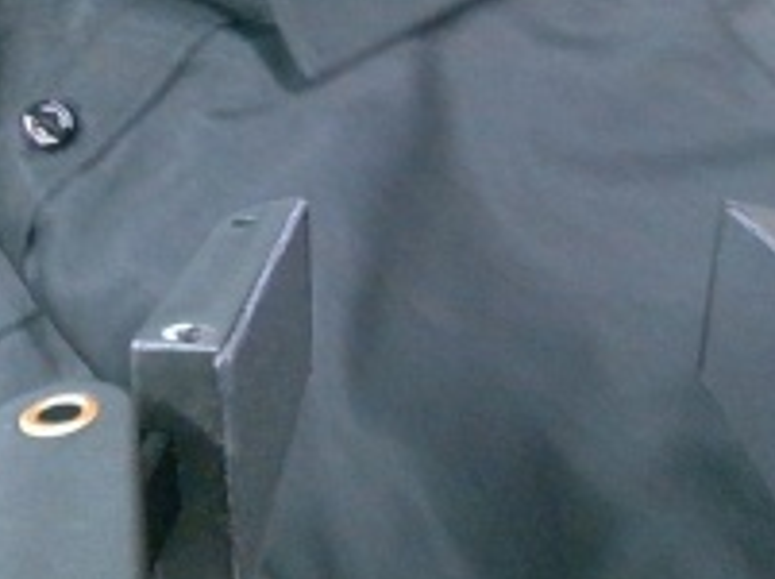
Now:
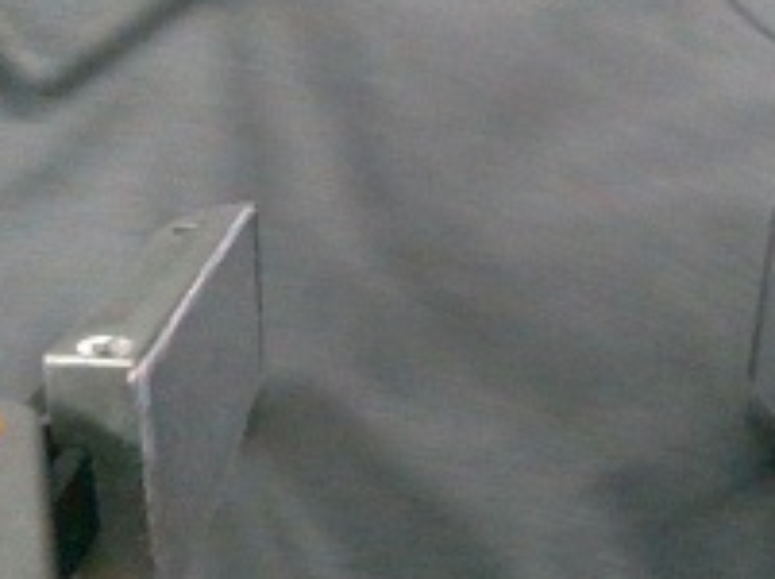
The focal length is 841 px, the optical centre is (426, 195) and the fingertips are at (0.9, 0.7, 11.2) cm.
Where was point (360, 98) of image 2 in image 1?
[496, 116]
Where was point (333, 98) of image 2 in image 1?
[479, 114]
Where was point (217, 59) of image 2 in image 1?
[412, 79]
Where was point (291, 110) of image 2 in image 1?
[450, 120]
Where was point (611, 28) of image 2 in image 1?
[676, 80]
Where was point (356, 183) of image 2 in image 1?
[477, 183]
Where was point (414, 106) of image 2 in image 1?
[530, 125]
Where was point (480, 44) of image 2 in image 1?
[582, 84]
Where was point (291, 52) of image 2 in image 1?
[458, 79]
